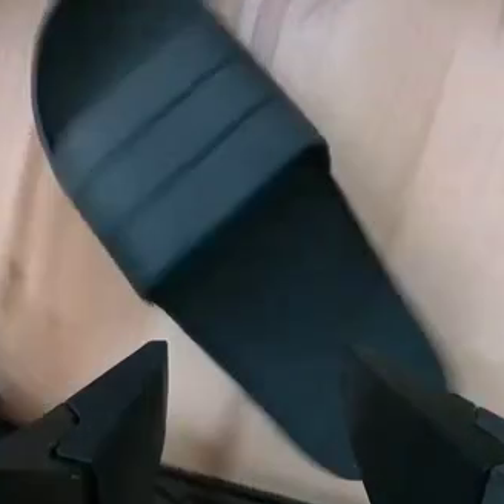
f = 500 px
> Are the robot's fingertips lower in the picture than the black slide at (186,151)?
yes
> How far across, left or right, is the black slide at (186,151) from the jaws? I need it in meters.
left by 0.023 m
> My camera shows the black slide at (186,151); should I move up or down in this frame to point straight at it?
up
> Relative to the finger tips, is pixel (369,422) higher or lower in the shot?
lower
